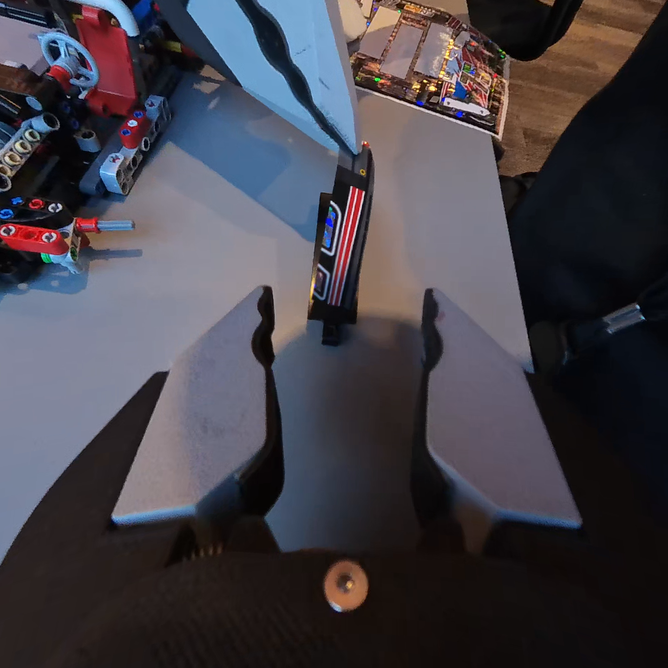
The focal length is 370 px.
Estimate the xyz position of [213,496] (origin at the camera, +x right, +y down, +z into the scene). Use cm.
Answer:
(-2.1, 2.8, 6.6)

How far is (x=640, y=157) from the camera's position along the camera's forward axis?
175mm

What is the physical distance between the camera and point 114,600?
53 mm

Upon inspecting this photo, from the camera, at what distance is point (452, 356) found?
0.311 feet

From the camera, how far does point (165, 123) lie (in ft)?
0.768

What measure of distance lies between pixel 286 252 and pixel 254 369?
126mm

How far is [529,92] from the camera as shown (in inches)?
62.13

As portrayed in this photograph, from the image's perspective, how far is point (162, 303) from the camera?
185mm

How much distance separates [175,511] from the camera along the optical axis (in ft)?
0.211

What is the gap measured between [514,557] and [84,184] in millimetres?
234

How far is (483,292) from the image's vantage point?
0.213 m

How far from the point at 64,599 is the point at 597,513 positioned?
0.267ft

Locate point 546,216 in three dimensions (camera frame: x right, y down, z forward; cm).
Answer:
(13.1, -7.3, 22.2)

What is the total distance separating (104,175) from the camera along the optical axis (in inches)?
7.68

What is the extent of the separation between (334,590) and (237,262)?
0.567 feet

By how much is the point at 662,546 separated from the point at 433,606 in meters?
0.039

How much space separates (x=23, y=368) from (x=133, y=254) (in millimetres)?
69

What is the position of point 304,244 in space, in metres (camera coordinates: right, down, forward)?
(-0.016, -0.051, 0.212)
